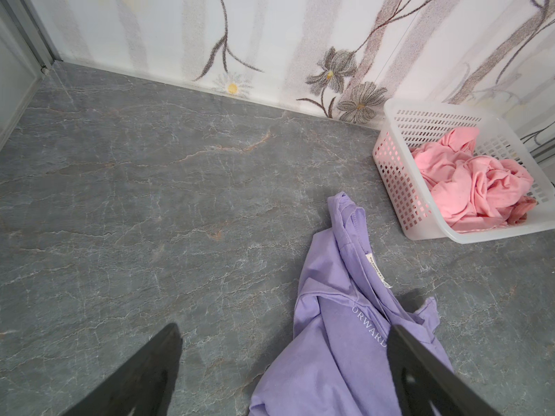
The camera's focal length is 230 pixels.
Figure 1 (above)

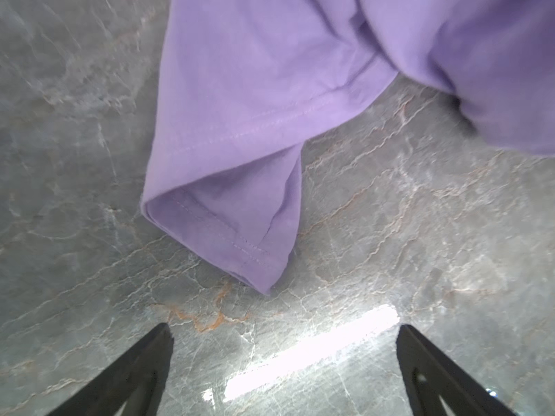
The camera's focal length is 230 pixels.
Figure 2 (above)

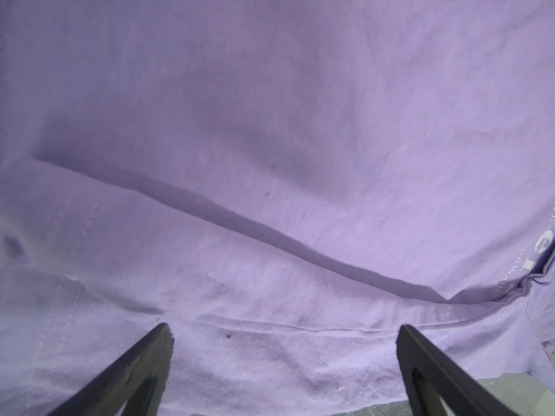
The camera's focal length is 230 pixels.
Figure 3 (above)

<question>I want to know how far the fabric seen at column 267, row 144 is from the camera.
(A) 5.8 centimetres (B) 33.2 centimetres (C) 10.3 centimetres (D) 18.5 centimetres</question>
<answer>(C) 10.3 centimetres</answer>
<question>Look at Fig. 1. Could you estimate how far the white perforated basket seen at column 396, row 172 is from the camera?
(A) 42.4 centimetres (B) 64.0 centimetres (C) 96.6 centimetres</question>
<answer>(A) 42.4 centimetres</answer>
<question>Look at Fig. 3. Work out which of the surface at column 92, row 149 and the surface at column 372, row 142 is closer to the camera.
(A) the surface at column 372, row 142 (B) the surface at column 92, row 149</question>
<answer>(B) the surface at column 92, row 149</answer>
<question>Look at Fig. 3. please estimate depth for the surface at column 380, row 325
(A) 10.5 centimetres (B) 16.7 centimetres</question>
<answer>(B) 16.7 centimetres</answer>
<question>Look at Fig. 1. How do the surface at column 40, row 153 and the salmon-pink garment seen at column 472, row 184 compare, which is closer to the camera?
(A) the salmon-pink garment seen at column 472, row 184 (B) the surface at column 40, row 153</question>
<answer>(B) the surface at column 40, row 153</answer>
